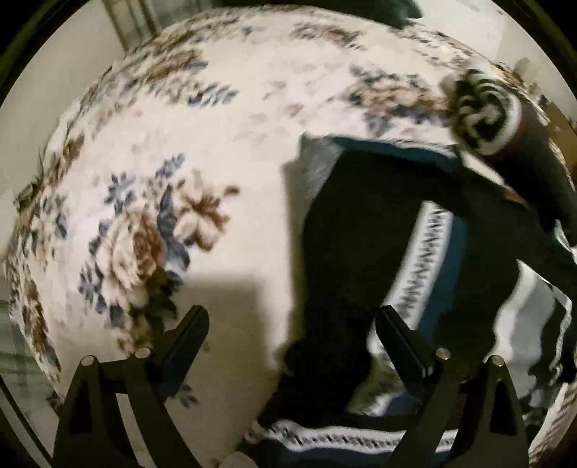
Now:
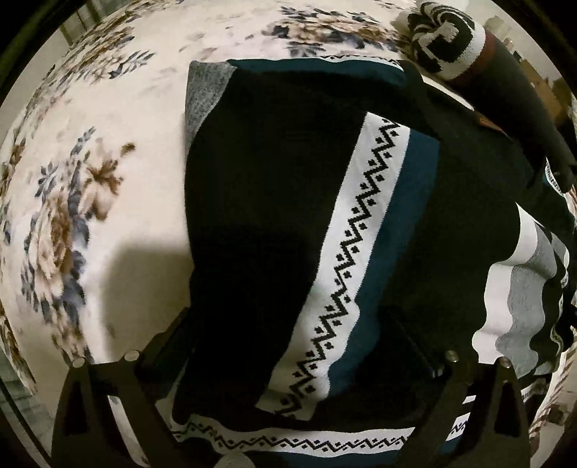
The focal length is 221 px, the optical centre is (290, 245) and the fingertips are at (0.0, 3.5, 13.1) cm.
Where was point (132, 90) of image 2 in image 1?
[221, 128]
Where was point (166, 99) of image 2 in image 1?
[263, 149]
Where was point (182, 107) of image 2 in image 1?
[280, 162]
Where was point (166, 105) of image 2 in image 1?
[264, 156]
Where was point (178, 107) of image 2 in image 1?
[275, 160]
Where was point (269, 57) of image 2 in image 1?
[352, 131]
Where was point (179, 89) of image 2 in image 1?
[274, 142]
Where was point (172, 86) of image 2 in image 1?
[267, 137]
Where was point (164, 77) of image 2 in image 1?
[255, 124]
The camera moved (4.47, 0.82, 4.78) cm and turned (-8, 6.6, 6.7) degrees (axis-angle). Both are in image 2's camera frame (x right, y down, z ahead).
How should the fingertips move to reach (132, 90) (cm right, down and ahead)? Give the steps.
In image 1: (221, 128)
Lens distortion: too large to triangulate
Depth by eye ≈ 14.2 cm
Right of the camera ≈ -16.7 cm
Down from the camera ≈ -16.3 cm
Offset = (right, down, depth) - fingertips = (-16.7, -16.3, 14.2) - (0.0, 3.5, 13.1) = (-16.7, -19.8, 1.1) cm
Between the fingers? no
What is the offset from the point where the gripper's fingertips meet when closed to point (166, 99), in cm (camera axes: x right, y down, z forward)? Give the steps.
In image 1: (263, 149)
Lens distortion: too large to triangulate
Depth by eye ≈ 13.8 cm
Right of the camera ≈ -10.8 cm
Down from the camera ≈ -12.7 cm
Offset = (right, down, depth) - fingertips = (-10.8, -12.7, 13.8) - (0.0, 3.5, 13.1) = (-10.8, -16.2, 0.7) cm
Between the fingers? no
